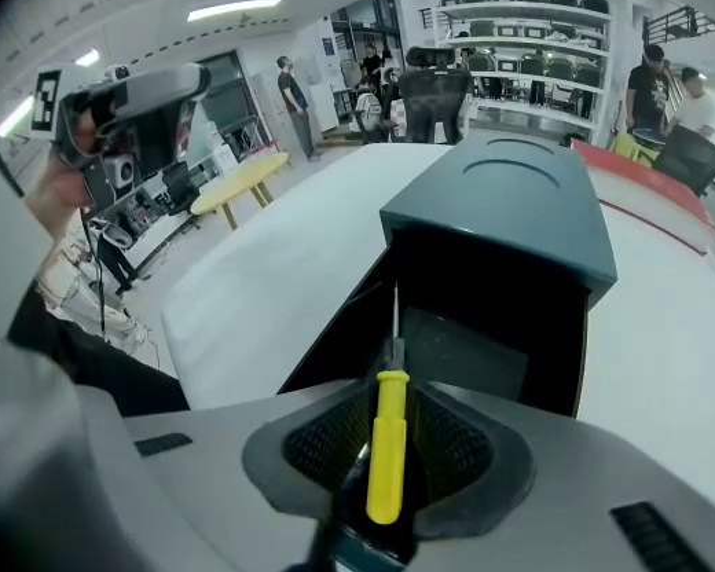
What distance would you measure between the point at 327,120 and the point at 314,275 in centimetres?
553.4

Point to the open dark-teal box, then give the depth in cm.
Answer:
(501, 233), 10.6 cm

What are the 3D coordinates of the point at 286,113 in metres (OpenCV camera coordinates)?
(-1.522, -3.378, 3.414)

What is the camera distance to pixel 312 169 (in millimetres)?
3067

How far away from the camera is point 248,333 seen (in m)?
0.22

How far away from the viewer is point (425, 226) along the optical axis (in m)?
0.13

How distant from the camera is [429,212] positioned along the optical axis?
136mm

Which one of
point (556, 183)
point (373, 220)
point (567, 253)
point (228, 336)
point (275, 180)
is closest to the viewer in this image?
point (567, 253)

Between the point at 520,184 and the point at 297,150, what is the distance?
4731 millimetres

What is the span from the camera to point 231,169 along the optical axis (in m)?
3.63

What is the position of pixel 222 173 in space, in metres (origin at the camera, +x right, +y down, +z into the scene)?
(-2.744, -2.165, 3.577)

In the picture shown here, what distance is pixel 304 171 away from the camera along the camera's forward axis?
3131 millimetres

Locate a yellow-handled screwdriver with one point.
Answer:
(387, 465)

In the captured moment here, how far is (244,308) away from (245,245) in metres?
0.14

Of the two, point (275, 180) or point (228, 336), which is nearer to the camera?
point (228, 336)

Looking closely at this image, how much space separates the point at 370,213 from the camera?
0.29m

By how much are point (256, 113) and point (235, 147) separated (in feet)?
2.81

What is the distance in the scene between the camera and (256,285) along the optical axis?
0.26m

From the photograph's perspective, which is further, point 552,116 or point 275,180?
point 275,180
